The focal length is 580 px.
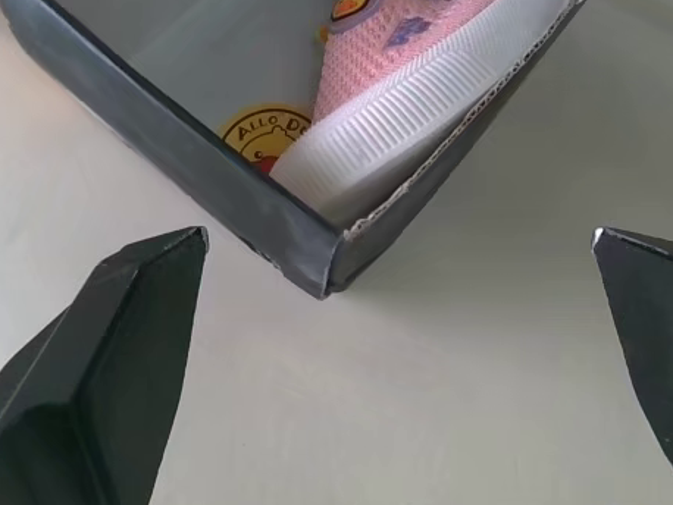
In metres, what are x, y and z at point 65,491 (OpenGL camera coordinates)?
(-0.030, -0.026, -0.065)

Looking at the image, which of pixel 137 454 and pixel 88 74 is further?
pixel 88 74

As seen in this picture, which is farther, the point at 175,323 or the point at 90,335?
the point at 175,323

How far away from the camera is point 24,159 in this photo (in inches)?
8.48

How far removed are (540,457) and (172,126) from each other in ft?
0.512

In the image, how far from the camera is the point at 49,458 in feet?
0.207

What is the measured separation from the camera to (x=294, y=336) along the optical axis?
20.3 centimetres

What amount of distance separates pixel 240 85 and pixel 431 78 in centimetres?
9.4

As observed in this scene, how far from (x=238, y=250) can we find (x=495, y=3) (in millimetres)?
119

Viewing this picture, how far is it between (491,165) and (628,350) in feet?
0.456

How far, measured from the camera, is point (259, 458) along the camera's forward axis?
0.631 ft

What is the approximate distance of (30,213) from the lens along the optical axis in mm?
210

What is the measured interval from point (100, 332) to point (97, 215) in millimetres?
156

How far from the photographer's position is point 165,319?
0.084 m

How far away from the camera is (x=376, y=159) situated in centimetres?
15.5

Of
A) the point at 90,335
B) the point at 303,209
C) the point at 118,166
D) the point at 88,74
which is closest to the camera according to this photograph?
the point at 90,335

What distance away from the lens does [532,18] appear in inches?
6.35

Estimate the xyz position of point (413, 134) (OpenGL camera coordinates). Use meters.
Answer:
(0.021, 0.032, -0.152)

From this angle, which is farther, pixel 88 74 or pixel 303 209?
pixel 88 74

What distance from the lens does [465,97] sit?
0.499ft

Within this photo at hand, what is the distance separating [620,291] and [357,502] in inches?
5.06

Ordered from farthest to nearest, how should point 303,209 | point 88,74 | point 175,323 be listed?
point 88,74 > point 303,209 > point 175,323

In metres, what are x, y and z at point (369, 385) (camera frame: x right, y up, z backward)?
(0.011, -0.045, -0.199)
